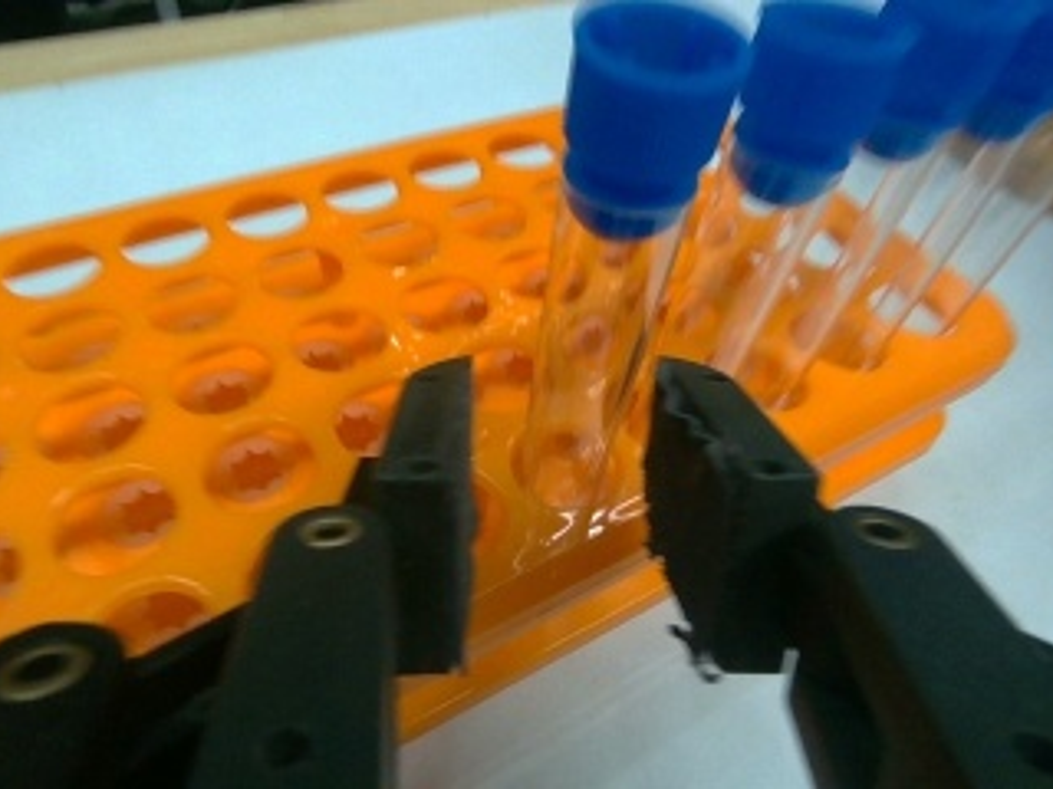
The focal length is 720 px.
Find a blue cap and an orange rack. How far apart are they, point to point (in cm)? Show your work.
Blue cap: pixel (633, 113), depth ≈ 6.4 cm
Orange rack: pixel (103, 386), depth ≈ 12.7 cm
Gap across the image ≈ 8.6 cm
Depth gap = 12.7 - 6.4 = 6.3 cm
Distance = √(gap across the image² + depth gap²) = √(8.6² + 6.3²) = 10.7 cm
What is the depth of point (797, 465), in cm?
7.4
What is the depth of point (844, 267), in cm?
11.1
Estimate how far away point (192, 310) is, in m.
0.14
